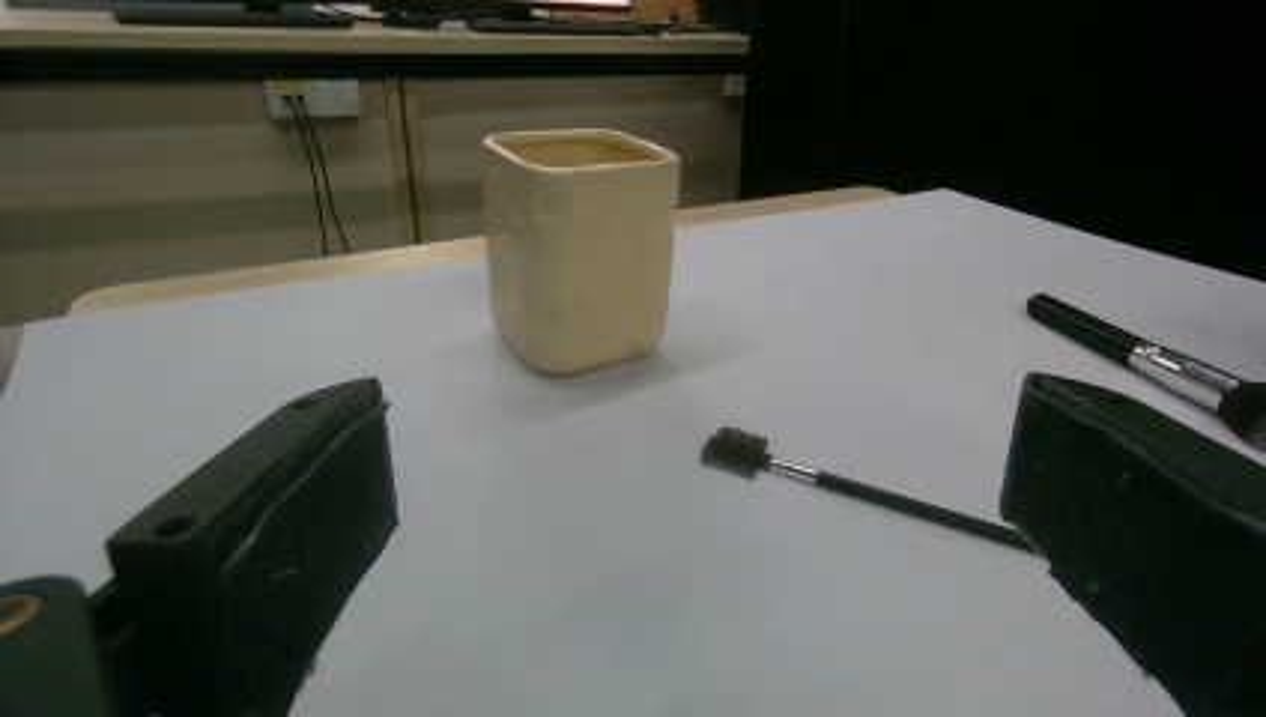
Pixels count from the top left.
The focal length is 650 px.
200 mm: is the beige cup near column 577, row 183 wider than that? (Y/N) N
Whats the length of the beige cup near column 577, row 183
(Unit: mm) 134
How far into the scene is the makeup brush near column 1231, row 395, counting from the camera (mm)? 327
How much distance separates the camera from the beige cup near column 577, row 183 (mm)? 284
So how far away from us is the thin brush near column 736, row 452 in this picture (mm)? 286
